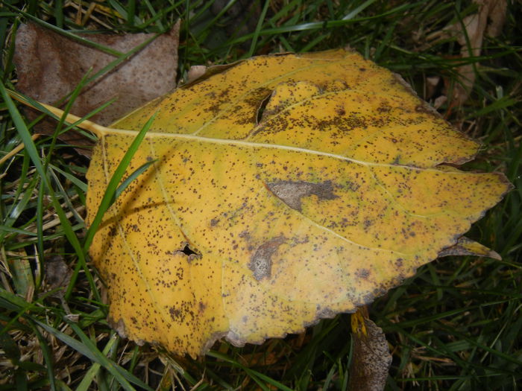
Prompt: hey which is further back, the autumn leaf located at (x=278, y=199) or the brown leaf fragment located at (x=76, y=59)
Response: The brown leaf fragment.

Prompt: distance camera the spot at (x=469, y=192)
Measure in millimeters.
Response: Approx. 130mm.

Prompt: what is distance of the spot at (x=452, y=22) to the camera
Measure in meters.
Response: Approx. 0.197m.

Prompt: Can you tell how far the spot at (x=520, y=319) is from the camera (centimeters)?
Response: Approx. 17.4cm.

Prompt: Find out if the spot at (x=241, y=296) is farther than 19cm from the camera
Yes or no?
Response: No.

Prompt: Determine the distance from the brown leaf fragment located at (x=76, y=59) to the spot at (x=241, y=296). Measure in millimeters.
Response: Approx. 74mm.

